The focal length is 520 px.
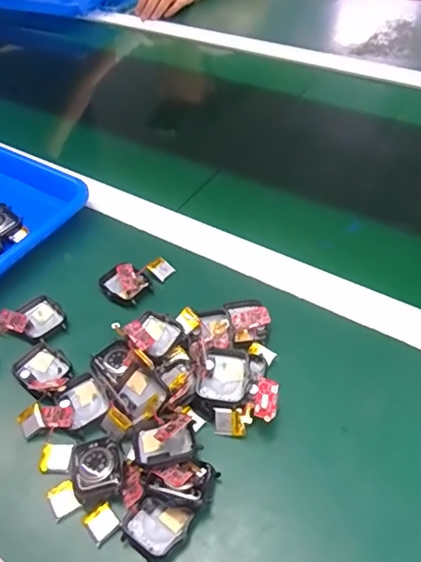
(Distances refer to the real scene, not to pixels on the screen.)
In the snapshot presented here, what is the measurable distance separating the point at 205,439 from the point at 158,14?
0.818 m

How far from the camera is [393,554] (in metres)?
0.331

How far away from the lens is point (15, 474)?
367 mm

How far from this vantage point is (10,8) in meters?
1.028

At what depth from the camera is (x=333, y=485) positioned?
36.3 centimetres

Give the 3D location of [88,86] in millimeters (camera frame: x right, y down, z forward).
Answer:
(-325, -516, 1334)

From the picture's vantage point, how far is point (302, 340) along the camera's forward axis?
17.48 inches

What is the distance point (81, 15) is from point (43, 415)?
2.654 feet

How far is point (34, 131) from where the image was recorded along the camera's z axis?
1.392 m

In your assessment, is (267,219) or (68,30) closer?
(267,219)

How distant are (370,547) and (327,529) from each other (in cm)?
2.7

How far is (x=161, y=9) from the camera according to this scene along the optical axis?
0.921m

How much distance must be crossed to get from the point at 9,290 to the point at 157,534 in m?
0.264

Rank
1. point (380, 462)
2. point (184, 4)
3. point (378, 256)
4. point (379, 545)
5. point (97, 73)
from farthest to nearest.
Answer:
1. point (97, 73)
2. point (184, 4)
3. point (378, 256)
4. point (380, 462)
5. point (379, 545)

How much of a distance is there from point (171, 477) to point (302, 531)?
9.0cm

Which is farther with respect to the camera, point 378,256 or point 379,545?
point 378,256

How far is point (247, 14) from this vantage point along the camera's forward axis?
1081 millimetres

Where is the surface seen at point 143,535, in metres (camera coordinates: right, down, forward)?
(-0.044, 0.163, 0.335)

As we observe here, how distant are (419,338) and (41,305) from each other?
326mm

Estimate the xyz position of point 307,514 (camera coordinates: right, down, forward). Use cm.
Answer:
(6.3, 15.4, 34.9)

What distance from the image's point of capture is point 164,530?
340 millimetres

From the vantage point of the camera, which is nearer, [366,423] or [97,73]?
[366,423]

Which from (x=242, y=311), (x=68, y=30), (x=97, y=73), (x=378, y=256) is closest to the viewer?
(x=242, y=311)
